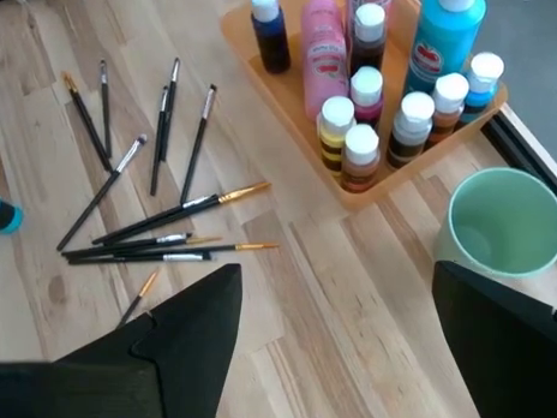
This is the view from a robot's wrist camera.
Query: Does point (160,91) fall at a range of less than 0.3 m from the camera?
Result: Nope
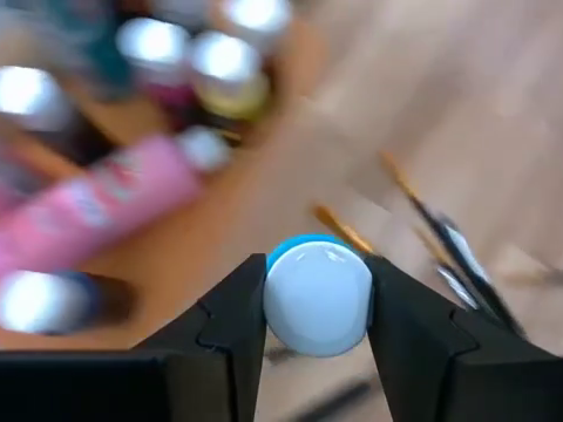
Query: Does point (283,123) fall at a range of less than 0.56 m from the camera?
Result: Yep
